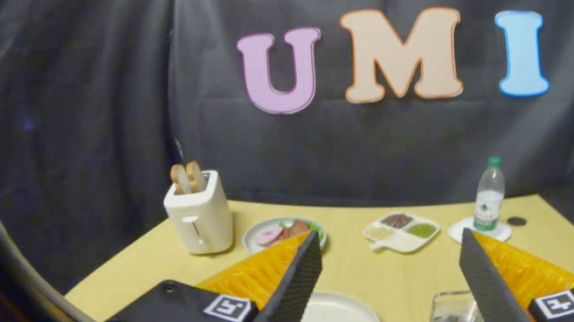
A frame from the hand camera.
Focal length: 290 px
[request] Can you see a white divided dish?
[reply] Yes
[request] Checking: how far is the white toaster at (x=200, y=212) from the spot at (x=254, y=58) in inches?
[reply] 21.5 inches
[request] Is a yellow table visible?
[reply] Yes
